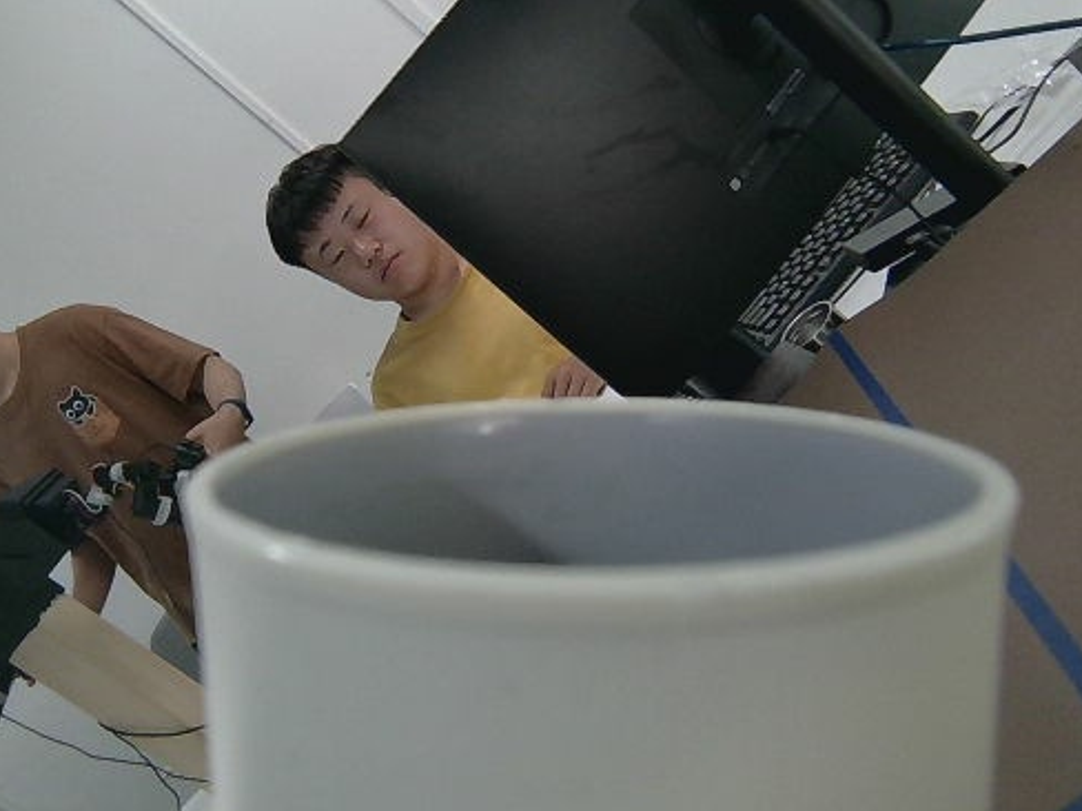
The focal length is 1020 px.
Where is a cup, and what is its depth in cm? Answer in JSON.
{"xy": [548, 656], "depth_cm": 8.2}
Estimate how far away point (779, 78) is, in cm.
77.7
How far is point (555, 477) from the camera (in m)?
0.150
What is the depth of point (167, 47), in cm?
248.6
